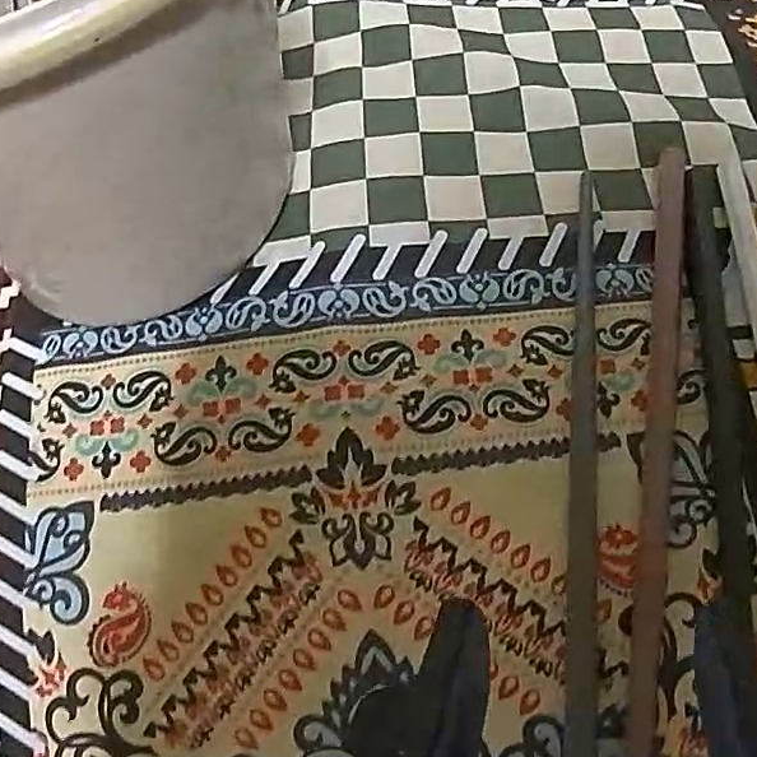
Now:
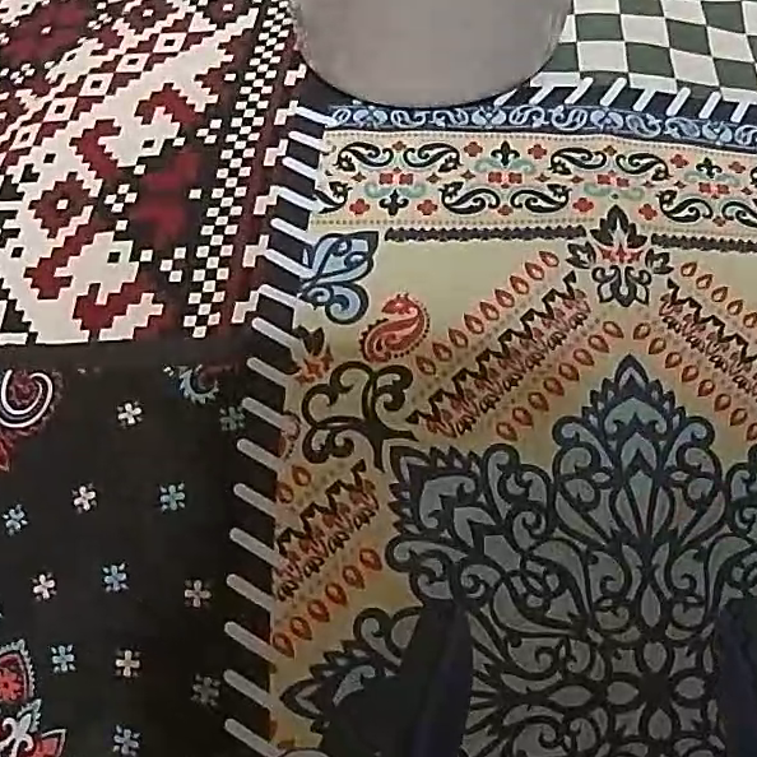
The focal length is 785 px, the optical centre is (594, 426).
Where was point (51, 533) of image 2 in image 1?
out of view
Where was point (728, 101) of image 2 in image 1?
[496, 239]
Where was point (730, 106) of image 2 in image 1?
[499, 246]
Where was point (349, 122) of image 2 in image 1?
[59, 355]
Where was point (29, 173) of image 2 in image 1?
out of view
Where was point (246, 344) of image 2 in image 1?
out of view
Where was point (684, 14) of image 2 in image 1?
[447, 121]
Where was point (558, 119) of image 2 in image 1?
[281, 312]
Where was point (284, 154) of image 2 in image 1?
out of view
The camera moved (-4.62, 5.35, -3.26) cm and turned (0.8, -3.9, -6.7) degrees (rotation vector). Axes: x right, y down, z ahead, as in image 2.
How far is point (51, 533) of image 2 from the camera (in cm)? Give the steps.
Match in image 1: out of view, so can't triangulate
Depth ≈ 14.0 cm
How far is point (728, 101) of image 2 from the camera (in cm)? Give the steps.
Match in image 1: (496, 239)
Lens distortion: too large to triangulate
Depth ≈ 22.0 cm
